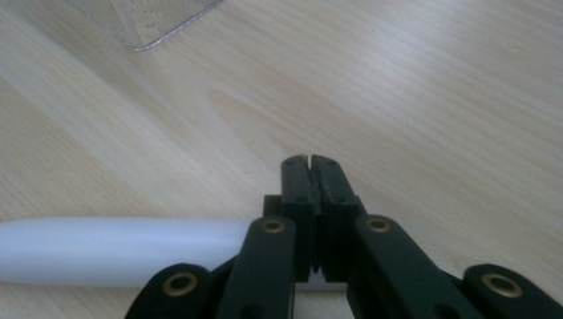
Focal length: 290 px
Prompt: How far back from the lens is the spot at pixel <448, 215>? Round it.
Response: About 14 centimeters.

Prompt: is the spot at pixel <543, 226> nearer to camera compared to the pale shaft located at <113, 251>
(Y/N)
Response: N.

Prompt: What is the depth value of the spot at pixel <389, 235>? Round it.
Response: About 7 centimeters.

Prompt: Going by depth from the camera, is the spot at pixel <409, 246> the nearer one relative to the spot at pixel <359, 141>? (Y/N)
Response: Y.

